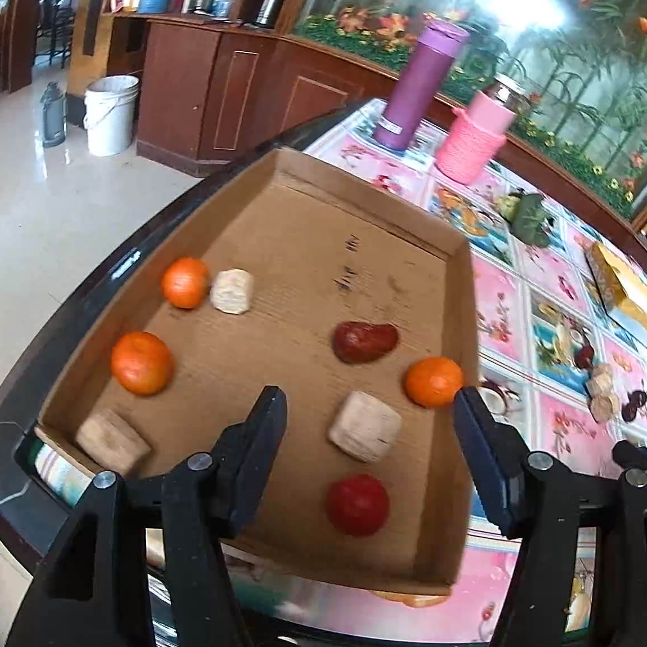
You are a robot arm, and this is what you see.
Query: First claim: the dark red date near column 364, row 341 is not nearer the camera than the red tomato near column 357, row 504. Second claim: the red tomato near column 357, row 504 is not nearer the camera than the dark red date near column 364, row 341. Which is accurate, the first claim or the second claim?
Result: The first claim.
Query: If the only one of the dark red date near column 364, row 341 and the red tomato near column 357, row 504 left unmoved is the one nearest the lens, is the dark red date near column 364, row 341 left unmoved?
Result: No.
